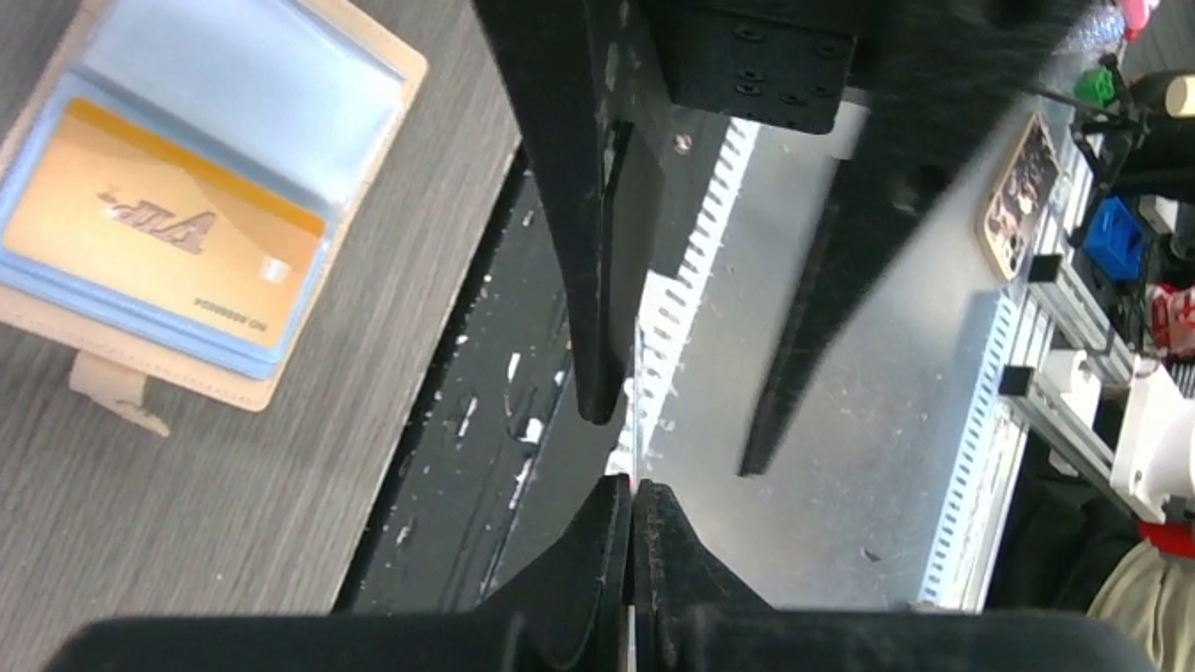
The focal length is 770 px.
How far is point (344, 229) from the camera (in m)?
0.305
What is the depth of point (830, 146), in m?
0.501
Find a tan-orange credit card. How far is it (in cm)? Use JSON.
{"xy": [137, 217], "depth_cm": 25.3}
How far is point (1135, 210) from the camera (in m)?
3.381
